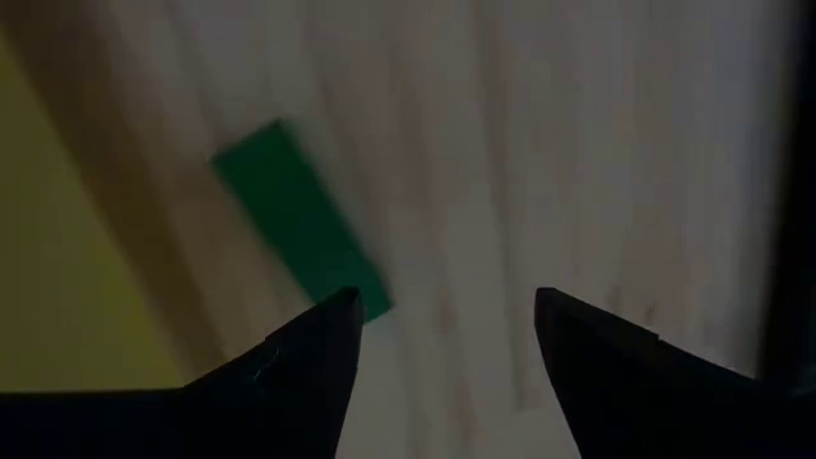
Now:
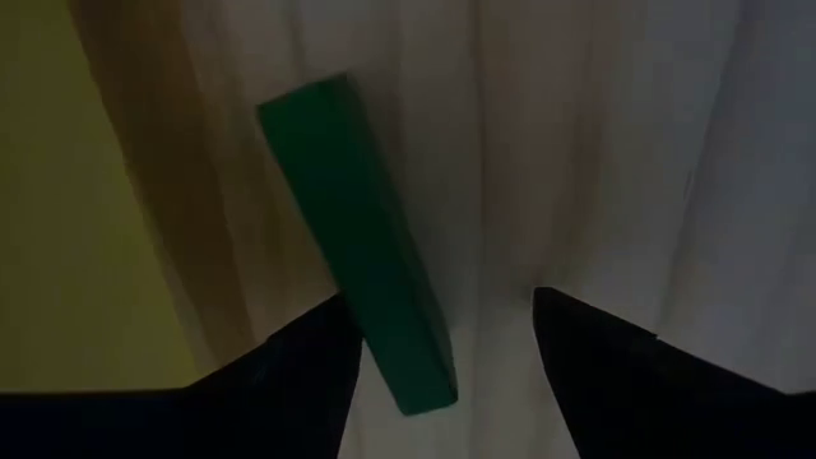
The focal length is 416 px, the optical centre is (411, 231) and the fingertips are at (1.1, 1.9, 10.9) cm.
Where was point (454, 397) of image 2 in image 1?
[388, 308]
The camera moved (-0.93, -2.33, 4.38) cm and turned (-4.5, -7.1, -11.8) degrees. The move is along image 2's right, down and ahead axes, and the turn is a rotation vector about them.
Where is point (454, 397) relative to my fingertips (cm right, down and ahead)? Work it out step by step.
Same point in image 1: (388, 308)
Lens distortion: small
Without the rotation = (388, 308) rotated by (4.5, 7.1, 11.8) degrees = (427, 274)
Parallax in y = 274 - 397 = -123 px
Pixels from centre = 274 - 231 = 43 px
Depth = (focal length × move down - pixels from centre × move ahead) / parallax = (416 × (-2.33) - 43 × 4.38) / (-123) = (-969.28 - 188.34) / (-123) = -1157.62 / (-123) = 9.4 cm
Right of the camera = (x - centre x) × depth / focal length = (454 - 411) × 9.4 / 416 = 1.0 cm
Down from the camera = (y - centre y) × depth / focal length = (397 - 231) × 9.4 / 416 = 3.8 cm
Offset = (right, down, depth) - fingertips = (1.0, 3.8, 9.4) - (1.1, 1.9, 10.9) = (-0.1, 1.9, -1.5) cm
Between the fingers? maybe
